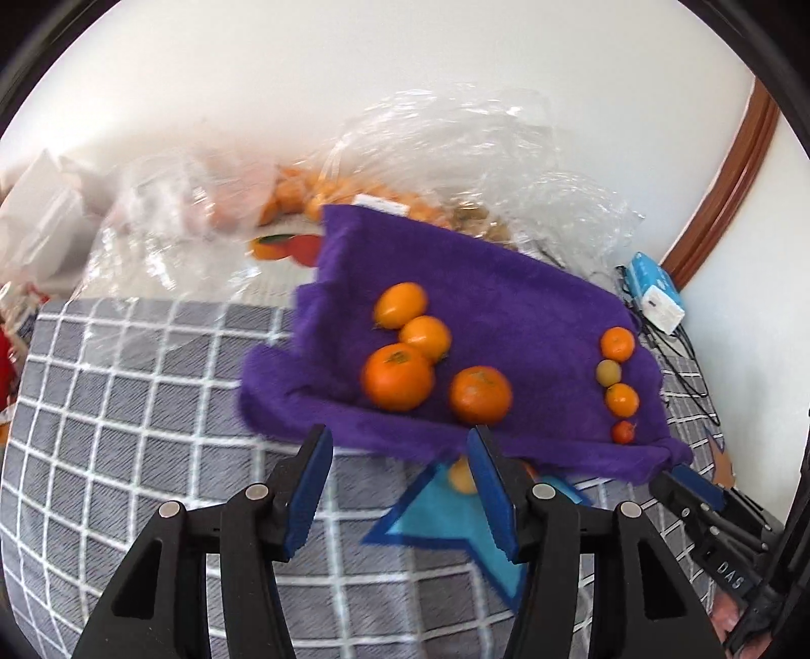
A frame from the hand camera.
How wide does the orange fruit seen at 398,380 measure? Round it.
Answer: 4 centimetres
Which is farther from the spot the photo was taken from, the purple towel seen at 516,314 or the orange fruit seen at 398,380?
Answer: the purple towel
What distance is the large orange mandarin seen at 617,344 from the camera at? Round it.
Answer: 27 centimetres
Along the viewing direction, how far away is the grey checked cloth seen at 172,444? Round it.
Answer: 15 centimetres
